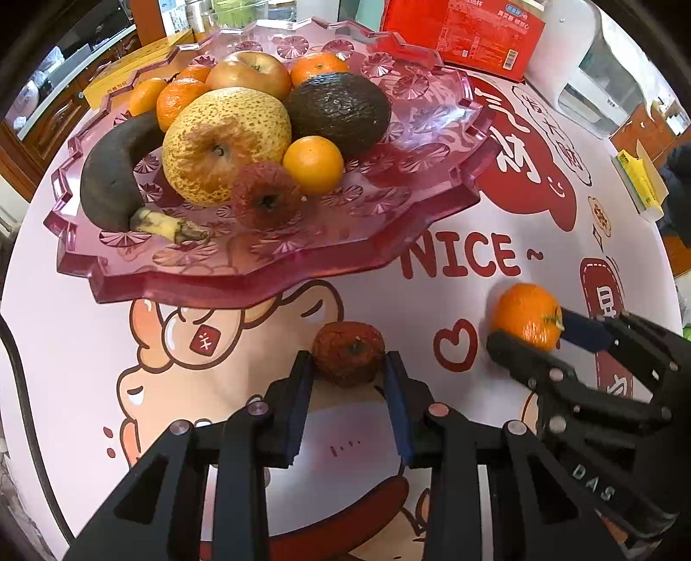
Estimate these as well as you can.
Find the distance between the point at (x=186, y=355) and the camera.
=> 12.4 centimeters
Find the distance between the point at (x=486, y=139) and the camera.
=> 9.4 centimeters
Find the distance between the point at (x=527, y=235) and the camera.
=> 17.0 centimeters
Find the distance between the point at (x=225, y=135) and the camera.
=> 9.5 centimeters
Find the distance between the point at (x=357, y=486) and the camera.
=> 11.2 centimeters
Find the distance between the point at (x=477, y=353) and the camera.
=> 13.8 centimeters
